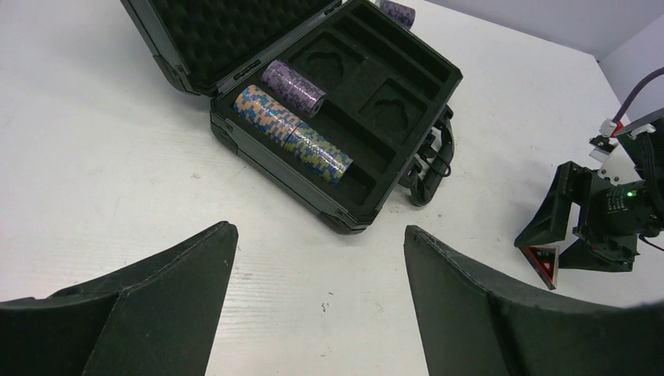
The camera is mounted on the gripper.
fingertips → the lid = 30.0 cm
